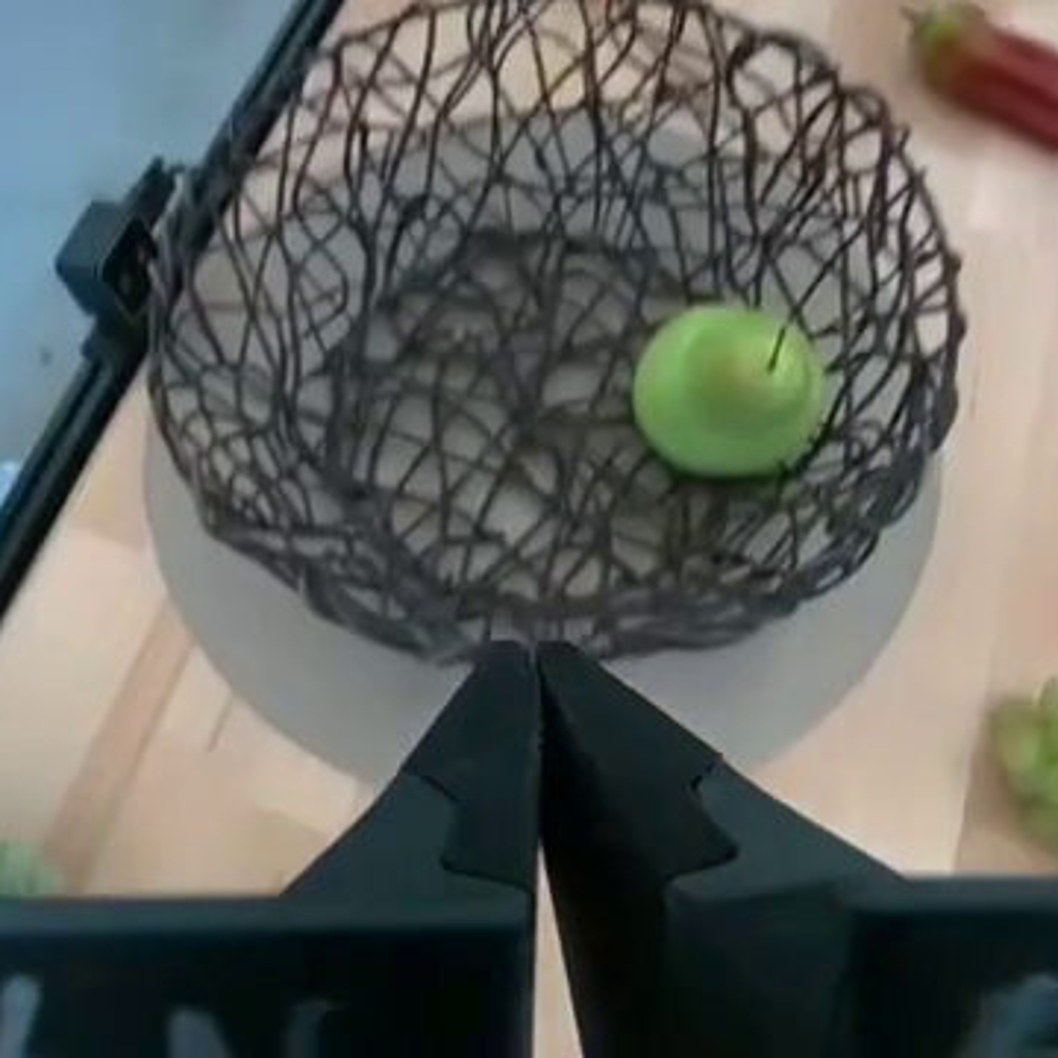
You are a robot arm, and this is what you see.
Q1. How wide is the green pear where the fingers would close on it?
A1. roughly 3.0 in

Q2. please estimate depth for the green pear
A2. roughly 14.8 in

